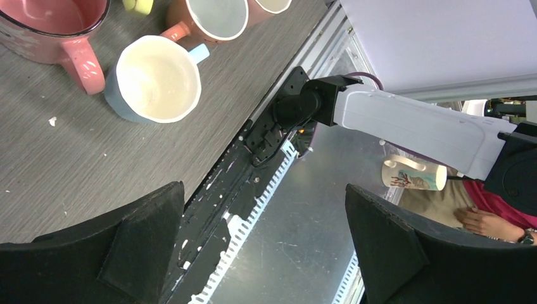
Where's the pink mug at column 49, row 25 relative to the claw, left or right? Left.
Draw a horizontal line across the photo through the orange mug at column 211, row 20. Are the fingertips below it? Yes.
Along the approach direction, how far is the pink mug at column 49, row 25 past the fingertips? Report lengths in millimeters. 211 millimeters forward.
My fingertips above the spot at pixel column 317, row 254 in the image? Yes.
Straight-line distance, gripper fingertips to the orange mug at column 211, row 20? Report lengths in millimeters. About 283 millimeters from the orange mug at column 211, row 20.
